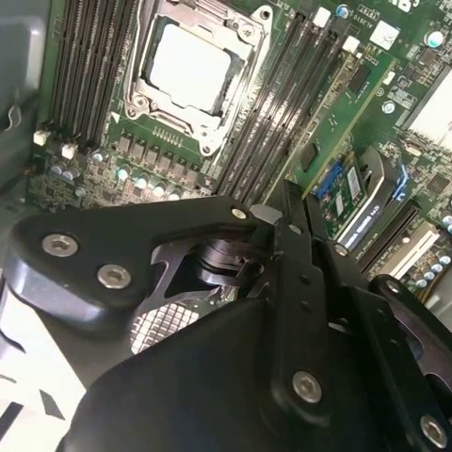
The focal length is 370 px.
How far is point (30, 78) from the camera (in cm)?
24.5
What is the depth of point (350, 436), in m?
0.066
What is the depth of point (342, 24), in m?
0.197
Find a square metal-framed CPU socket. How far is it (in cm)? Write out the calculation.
Location: (198, 56)
Opposite edges: (130, 61), (250, 83)
Apparent span = √((250 − 130)² + (83 − 61)²) = 122 px
True span ≈ 7.7 cm
Depth = focal length × true span / apparent span = 370 × 7.7 / 122 = 23.4 cm
